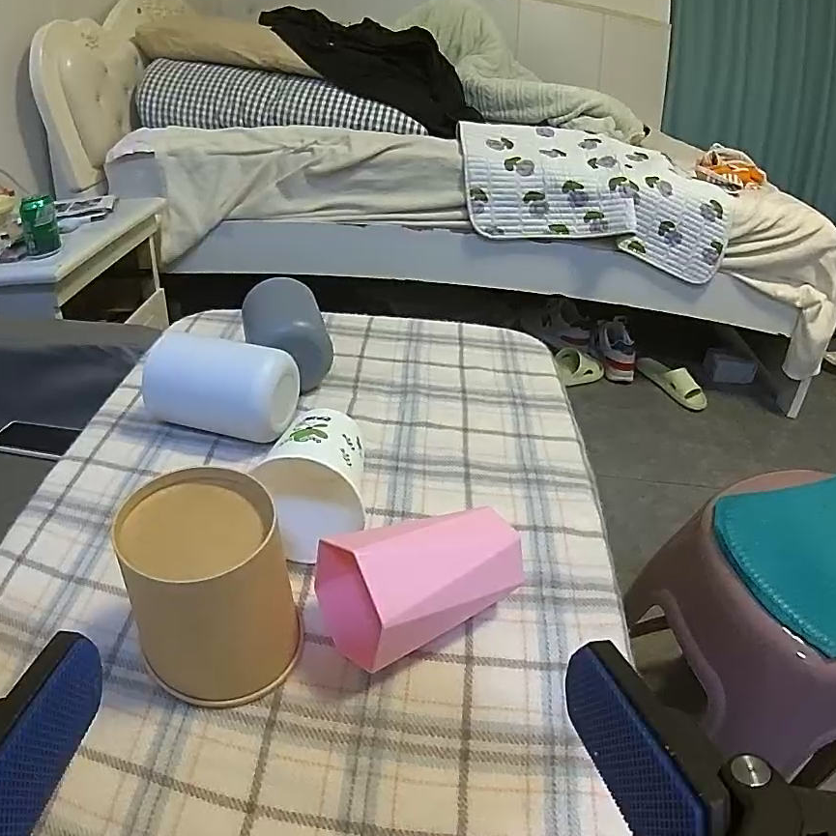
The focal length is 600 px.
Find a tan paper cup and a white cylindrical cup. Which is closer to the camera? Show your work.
Tan paper cup: at (199, 549), depth: about 24.6 cm
White cylindrical cup: at (204, 384), depth: about 40.9 cm
Depths: 24.6 < 40.9
Closer to the camera: tan paper cup
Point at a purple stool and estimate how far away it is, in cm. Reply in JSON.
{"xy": [784, 702], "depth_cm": 34.1}
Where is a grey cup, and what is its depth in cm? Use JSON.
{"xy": [279, 313], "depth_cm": 47.5}
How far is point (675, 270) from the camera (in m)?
1.196
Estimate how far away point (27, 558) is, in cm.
34.3
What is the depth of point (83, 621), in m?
0.309
